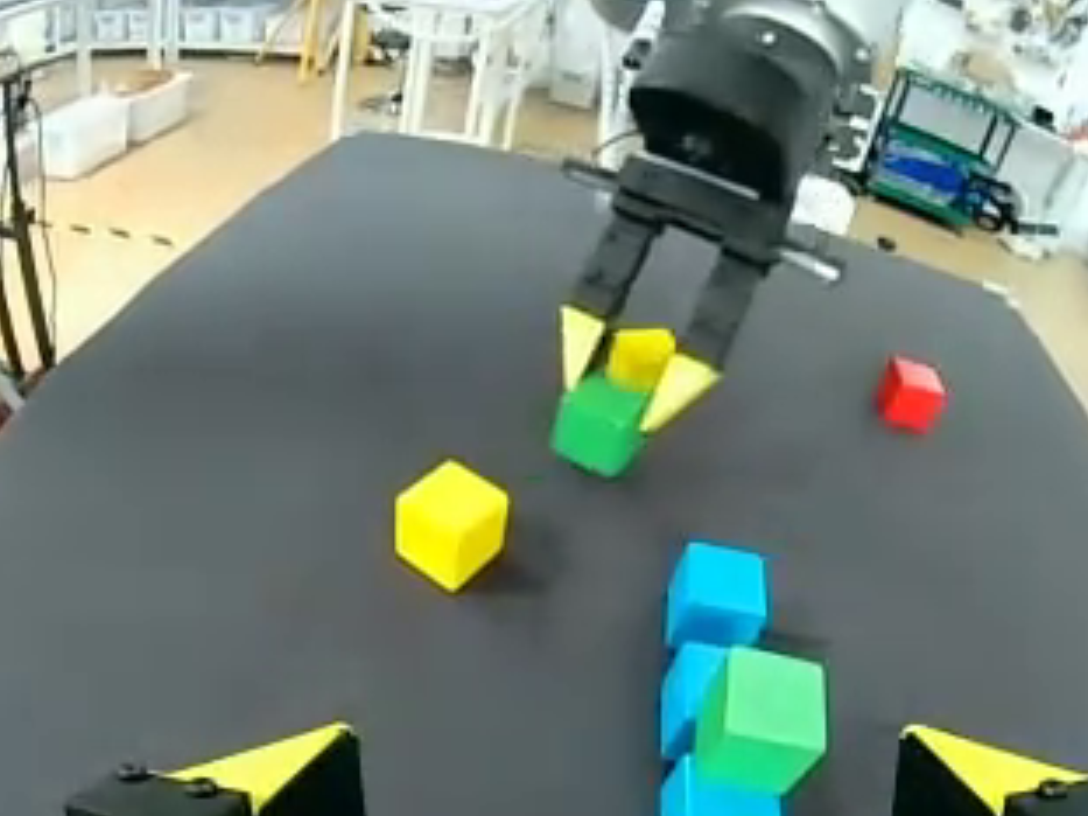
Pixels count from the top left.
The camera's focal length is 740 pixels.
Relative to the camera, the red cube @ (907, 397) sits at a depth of 17 inches.
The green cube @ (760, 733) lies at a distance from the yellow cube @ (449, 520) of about 5 inches.
